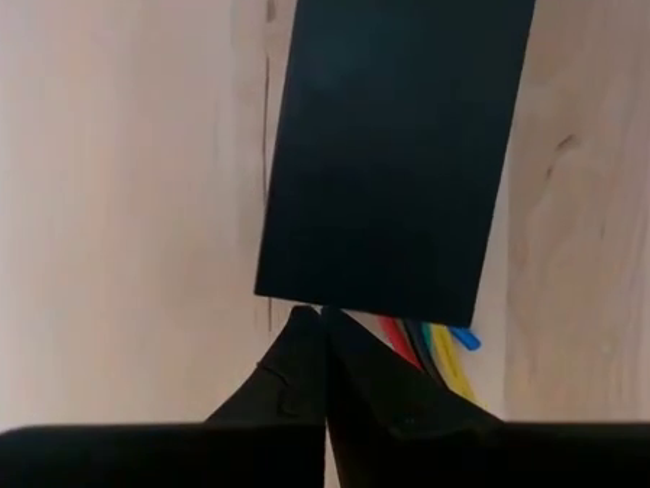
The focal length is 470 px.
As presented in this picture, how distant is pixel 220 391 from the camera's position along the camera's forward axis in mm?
160

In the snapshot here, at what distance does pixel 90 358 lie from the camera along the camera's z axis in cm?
15.7

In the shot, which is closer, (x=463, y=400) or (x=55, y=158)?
(x=463, y=400)

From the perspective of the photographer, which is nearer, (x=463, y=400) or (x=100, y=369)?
(x=463, y=400)

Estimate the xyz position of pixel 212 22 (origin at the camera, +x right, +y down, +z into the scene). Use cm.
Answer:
(-3.6, -7.1, 14.7)

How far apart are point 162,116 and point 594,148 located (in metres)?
0.139

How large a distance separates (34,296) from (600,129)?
0.196m

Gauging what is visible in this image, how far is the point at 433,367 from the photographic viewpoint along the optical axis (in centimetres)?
16.0

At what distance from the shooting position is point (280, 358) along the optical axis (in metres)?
0.076

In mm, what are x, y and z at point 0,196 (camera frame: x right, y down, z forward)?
(-111, -16, 150)

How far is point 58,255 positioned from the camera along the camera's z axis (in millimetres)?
153

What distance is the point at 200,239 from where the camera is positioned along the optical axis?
0.154 m

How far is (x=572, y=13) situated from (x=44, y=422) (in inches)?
8.79

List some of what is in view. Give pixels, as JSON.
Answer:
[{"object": "cables", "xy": [437, 345]}]

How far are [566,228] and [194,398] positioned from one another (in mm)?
137

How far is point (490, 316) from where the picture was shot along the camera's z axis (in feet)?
0.529

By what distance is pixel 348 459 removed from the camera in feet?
0.257
